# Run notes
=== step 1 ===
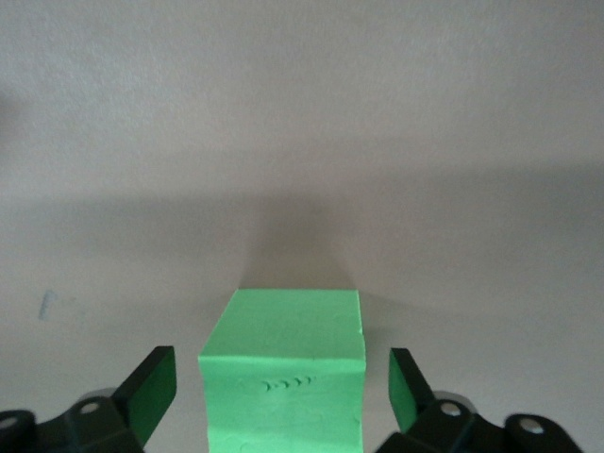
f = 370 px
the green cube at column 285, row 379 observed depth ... 12.7 cm
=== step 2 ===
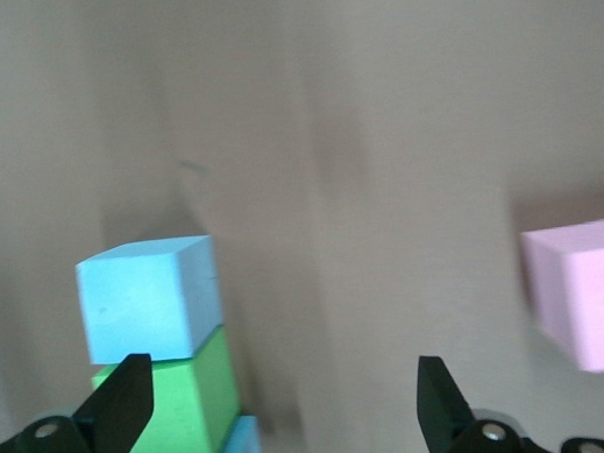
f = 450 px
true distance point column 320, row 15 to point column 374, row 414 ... 26.1 cm
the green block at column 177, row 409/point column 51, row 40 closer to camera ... The green block at column 177, row 409
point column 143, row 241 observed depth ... 30.8 cm
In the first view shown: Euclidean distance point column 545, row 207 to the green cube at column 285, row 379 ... 13.7 cm
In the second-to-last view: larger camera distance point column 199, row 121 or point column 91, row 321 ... Point column 91, row 321
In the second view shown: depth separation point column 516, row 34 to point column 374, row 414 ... 4.6 cm
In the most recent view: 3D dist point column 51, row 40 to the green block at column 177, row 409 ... 24.8 cm
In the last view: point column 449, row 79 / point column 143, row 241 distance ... 22.4 cm
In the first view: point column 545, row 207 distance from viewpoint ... 16.4 cm
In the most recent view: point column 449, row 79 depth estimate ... 26.9 cm
